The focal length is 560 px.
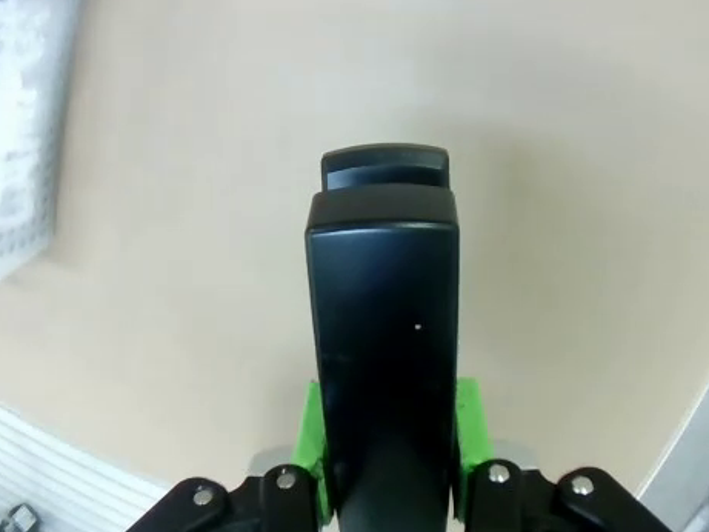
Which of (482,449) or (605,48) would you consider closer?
(482,449)

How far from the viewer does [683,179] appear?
273 millimetres

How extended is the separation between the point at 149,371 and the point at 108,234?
103 millimetres

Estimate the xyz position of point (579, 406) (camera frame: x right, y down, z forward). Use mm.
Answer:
(144, 92, 331)

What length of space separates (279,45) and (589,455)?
12.90 inches

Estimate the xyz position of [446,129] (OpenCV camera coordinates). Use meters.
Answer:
(0.049, -0.073, 0.288)

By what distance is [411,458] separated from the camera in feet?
0.42

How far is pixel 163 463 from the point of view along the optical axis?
1.338 feet

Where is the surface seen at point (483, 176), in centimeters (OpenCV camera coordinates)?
(7.0, -4.9, 29.3)

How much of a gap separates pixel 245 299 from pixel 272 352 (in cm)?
4.0

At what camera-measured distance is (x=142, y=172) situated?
32.5cm

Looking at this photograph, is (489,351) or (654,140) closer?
(654,140)

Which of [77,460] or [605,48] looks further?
[77,460]

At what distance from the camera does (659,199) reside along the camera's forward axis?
279 millimetres

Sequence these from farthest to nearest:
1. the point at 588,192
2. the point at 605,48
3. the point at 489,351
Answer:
1. the point at 489,351
2. the point at 588,192
3. the point at 605,48

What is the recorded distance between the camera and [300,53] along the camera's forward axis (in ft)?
0.94

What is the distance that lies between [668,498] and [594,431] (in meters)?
1.35

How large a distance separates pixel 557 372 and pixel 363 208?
10.10 inches

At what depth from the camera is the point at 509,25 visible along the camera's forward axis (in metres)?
0.26

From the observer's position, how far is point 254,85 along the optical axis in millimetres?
297

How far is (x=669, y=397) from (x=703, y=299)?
0.07m

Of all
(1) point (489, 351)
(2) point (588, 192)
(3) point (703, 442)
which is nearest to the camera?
(2) point (588, 192)

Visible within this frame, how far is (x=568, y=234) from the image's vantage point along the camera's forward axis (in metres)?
0.29
